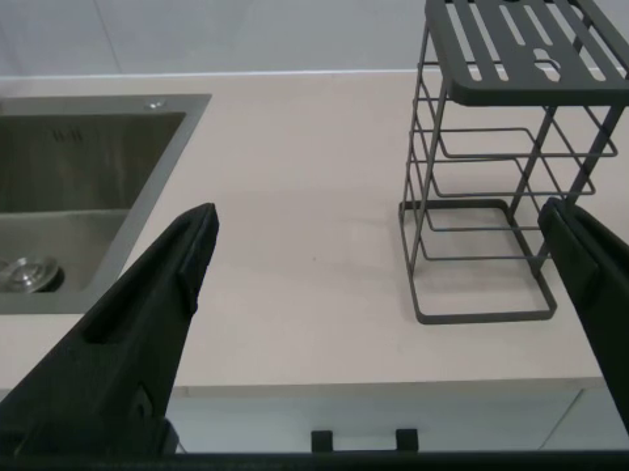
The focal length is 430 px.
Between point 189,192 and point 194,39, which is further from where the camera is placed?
point 194,39

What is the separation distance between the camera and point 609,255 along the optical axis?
3.84 inches

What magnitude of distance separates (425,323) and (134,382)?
29.0cm

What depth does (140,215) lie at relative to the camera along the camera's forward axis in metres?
0.46

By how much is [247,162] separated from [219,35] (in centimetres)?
29.5

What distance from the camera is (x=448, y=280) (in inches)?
14.51

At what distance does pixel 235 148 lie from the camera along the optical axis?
553mm

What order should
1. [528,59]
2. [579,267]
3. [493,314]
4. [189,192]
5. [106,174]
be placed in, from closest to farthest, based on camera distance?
[579,267] < [528,59] < [493,314] < [189,192] < [106,174]

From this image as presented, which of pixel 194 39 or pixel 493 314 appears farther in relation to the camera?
pixel 194 39

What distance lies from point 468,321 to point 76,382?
1.025 feet

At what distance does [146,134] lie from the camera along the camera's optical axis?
2.108 feet

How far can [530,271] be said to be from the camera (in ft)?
1.22

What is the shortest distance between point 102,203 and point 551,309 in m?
0.65

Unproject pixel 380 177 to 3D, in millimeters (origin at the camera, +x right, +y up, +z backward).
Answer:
(76, 67, -492)

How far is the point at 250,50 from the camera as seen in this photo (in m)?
0.71

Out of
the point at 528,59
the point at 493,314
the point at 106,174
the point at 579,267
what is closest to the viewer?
the point at 579,267

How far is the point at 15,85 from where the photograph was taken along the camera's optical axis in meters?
0.73

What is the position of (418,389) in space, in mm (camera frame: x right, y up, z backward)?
(76, -113, -308)

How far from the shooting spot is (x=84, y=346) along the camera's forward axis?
0.08 metres

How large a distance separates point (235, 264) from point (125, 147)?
0.36m

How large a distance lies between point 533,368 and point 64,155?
0.68 meters

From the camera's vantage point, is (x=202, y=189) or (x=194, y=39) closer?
(x=202, y=189)

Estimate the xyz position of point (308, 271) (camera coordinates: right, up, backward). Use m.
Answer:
(-0.005, -0.033, -0.390)
